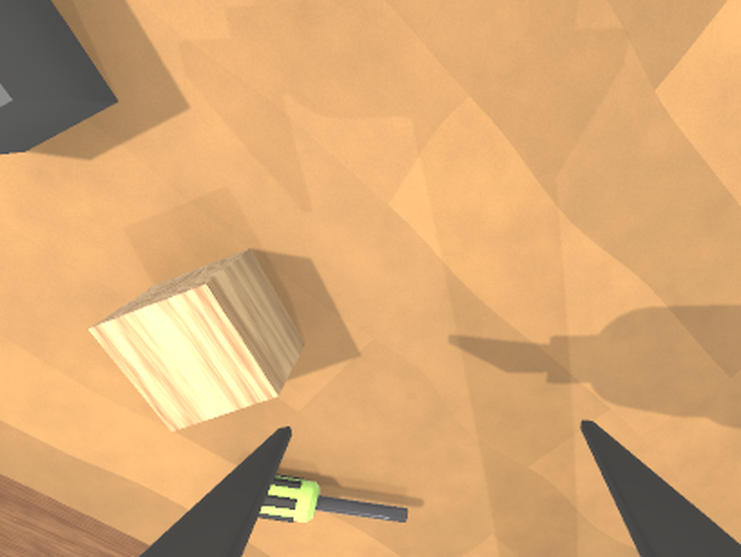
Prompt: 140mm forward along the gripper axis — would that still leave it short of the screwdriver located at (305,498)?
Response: no

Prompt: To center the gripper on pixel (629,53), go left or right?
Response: right

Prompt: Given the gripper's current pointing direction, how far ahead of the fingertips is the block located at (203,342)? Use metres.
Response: 0.038m

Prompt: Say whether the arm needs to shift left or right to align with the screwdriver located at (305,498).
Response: left

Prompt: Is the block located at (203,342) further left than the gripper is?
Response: yes

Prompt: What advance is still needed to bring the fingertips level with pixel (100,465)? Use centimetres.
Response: 8.3cm

